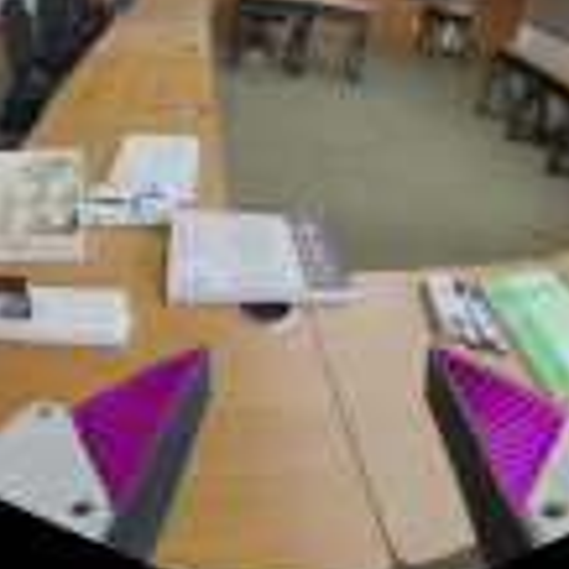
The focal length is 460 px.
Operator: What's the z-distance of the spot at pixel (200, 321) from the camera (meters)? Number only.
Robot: 0.631
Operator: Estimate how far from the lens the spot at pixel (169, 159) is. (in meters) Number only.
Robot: 0.917
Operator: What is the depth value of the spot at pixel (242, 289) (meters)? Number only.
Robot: 0.654
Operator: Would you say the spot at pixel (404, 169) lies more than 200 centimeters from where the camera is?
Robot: Yes
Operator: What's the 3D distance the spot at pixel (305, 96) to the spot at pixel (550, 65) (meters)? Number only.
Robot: 2.102
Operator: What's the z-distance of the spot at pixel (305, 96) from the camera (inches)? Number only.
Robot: 132.5
